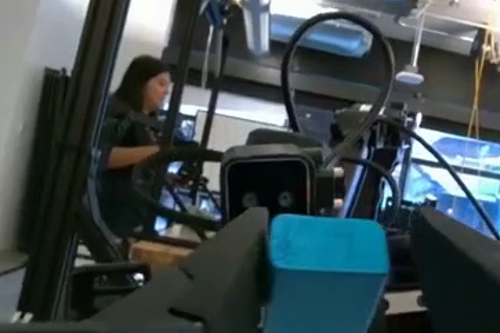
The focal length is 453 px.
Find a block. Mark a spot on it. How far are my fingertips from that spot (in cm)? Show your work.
Where the fingertips would meet: at (350, 232), depth ≈ 10.9 cm
Block: at (325, 273), depth ≈ 8.9 cm
Ahead = object depth - fingertip depth = 8.9 - 10.9 = -2.0 cm
Right of the fingertips ≈ -0.7 cm
Down from the fingertips ≈ 0.5 cm
Straight-line distance = √(ahead² + right² + down²) = √((-2.0)² + (-0.7)² + 0.5²) = 2.2 cm
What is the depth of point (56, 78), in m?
3.473
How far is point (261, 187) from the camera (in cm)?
24.9
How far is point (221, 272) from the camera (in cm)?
7.3
